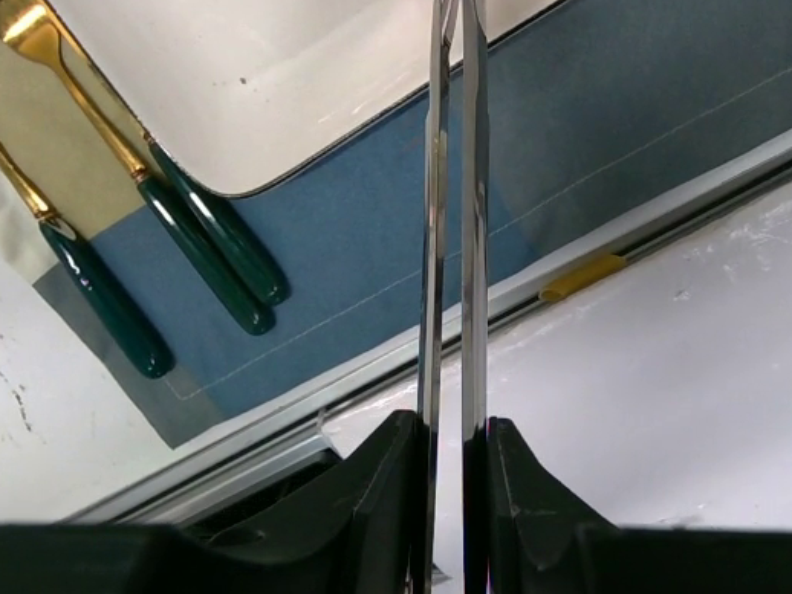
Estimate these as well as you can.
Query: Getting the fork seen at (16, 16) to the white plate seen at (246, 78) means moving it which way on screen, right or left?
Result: Right.
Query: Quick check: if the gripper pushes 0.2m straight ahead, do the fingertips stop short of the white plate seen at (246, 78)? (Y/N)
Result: N.
